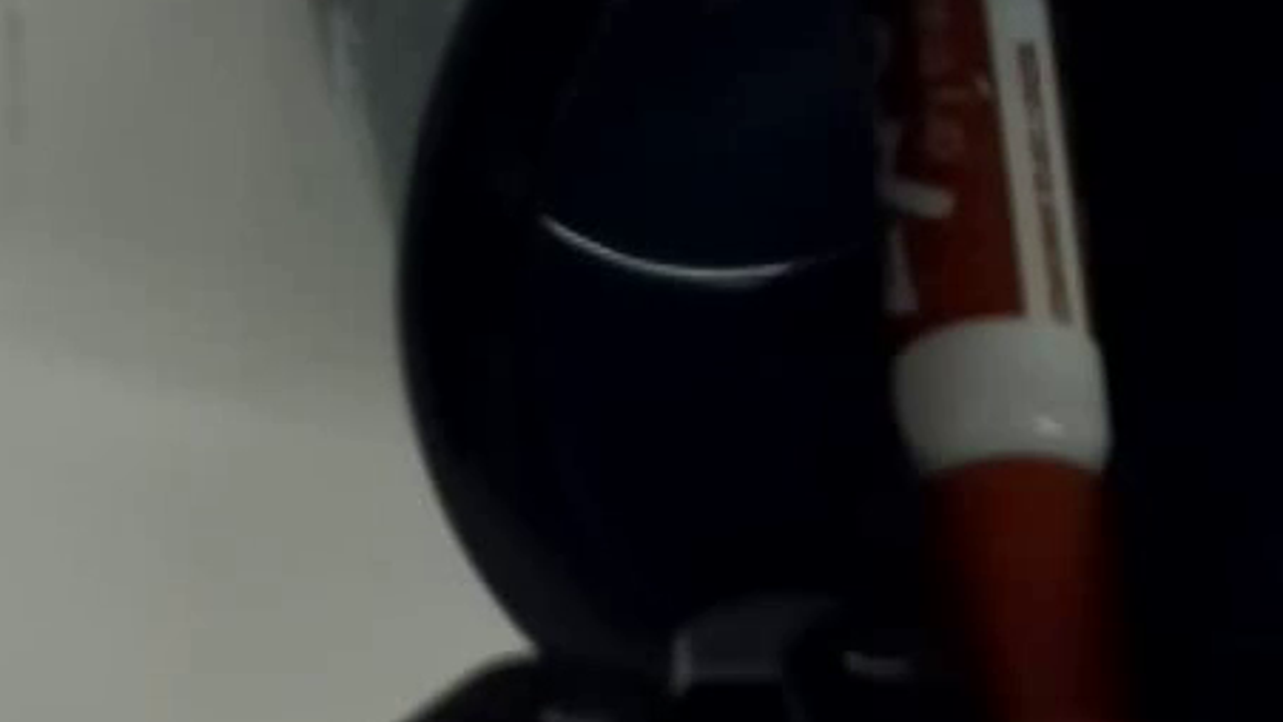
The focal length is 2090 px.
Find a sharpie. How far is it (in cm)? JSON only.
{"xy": [994, 248], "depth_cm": 15.7}
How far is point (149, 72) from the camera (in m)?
0.23
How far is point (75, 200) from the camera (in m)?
0.23
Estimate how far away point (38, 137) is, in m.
0.23
